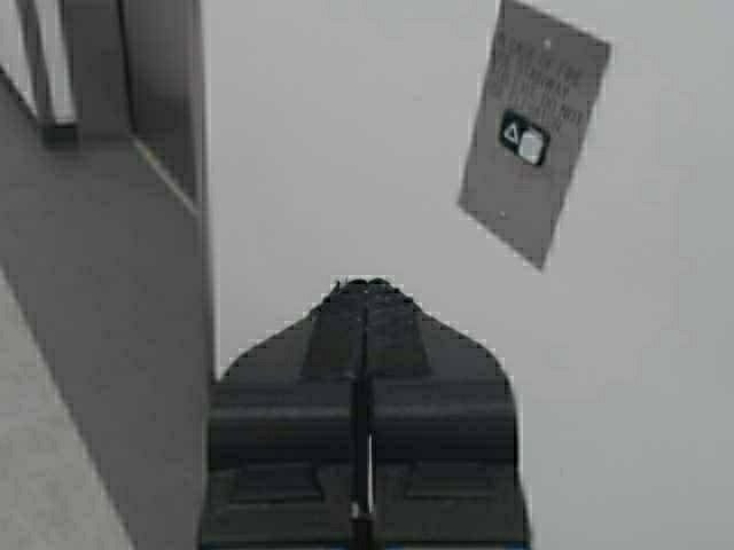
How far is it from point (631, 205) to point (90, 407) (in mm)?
1224

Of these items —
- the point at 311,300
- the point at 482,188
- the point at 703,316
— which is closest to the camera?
the point at 703,316

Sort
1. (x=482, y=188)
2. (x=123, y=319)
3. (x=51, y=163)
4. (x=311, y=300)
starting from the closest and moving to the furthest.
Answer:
(x=482, y=188), (x=311, y=300), (x=123, y=319), (x=51, y=163)

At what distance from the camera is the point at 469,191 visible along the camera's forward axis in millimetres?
627

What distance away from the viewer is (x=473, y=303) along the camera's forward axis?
66.5 cm

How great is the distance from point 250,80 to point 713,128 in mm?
607

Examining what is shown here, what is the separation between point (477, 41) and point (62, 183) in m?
1.72

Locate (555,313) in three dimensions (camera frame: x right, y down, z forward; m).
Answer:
(0.125, 0.043, 0.580)

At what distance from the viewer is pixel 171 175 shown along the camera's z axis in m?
2.06

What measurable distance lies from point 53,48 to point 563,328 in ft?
6.34

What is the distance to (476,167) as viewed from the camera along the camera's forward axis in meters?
0.61

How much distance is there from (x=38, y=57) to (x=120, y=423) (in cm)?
118.8

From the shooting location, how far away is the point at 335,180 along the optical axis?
0.81 metres

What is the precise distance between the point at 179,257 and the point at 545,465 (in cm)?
134.4

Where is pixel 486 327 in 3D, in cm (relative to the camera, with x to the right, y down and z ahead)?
(8.1, 6.1, 65.9)

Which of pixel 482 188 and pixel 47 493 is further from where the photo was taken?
pixel 47 493

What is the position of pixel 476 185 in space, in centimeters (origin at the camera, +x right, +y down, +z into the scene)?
(6.8, -6.1, 61.7)

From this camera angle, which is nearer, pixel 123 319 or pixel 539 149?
pixel 539 149

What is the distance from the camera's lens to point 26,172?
6.624ft

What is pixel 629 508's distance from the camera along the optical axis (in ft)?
1.87

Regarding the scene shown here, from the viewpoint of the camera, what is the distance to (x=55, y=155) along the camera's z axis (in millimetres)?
2102

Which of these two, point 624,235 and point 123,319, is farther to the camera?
point 123,319

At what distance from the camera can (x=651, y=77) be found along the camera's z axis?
45.4cm
